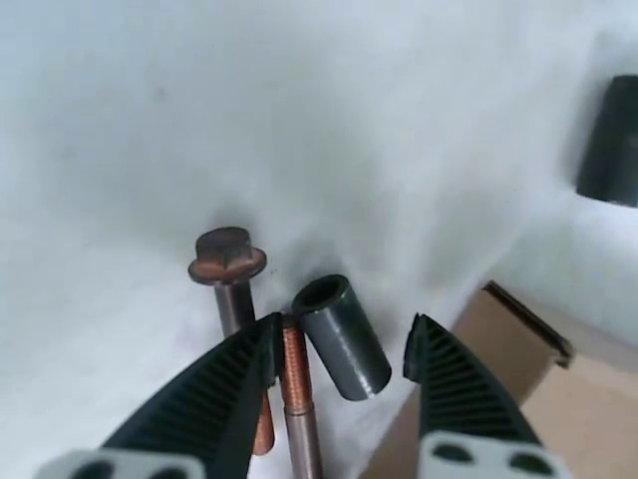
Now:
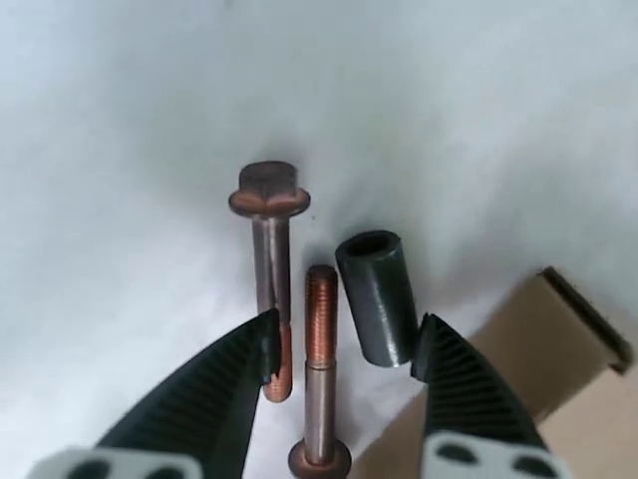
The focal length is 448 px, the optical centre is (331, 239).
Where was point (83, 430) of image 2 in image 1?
out of view
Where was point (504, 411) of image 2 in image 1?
on the gripper
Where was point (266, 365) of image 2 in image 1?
on the gripper
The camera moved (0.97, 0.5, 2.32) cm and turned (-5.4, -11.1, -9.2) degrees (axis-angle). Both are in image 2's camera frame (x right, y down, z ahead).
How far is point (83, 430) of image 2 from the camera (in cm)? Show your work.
In image 1: out of view, so can't triangulate
Depth ~ 18.1 cm
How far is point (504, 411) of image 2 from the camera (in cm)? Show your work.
In image 1: it moves with the camera, so can't triangulate
Depth ~ 8.7 cm
